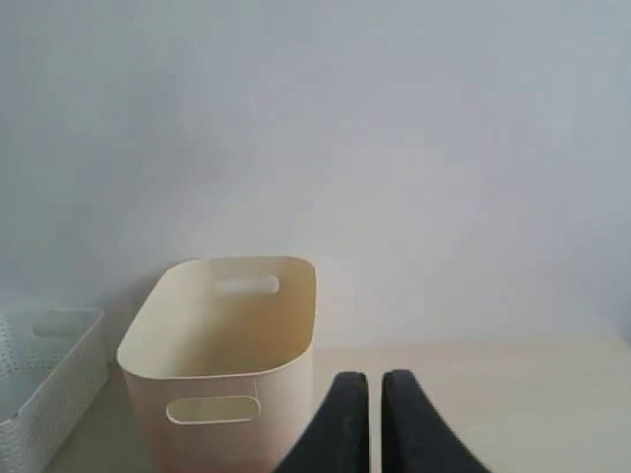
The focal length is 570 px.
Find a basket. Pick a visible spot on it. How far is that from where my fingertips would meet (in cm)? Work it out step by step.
Where the fingertips would meet: pixel (374, 413), depth ~ 12.0 cm
Basket: pixel (216, 348), depth ~ 73.0 cm
Ahead = object depth - fingertip depth = 73.0 - 12.0 = 61.0 cm
Right of the fingertips ~ -19.4 cm
Down from the fingertips ~ 8.8 cm
Straight-line distance = sqrt(ahead**2 + right**2 + down**2) = sqrt(61.0**2 + (-19.4)**2 + 8.8**2) = 64.6 cm
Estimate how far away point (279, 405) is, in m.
0.506
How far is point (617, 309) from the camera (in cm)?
76.5
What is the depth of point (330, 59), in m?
0.612
